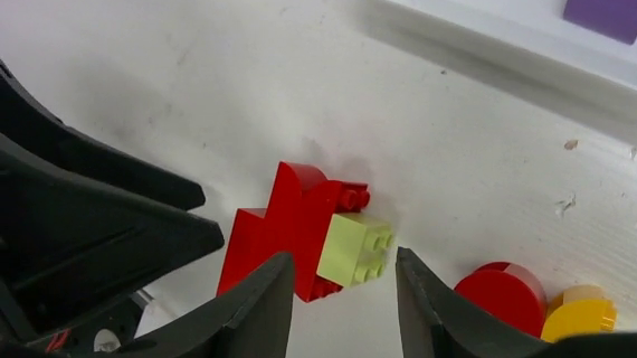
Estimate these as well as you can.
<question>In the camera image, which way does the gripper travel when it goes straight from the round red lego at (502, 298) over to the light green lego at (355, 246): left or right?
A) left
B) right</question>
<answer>A</answer>
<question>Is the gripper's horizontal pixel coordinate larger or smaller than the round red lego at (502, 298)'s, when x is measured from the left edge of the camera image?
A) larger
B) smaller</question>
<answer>B</answer>
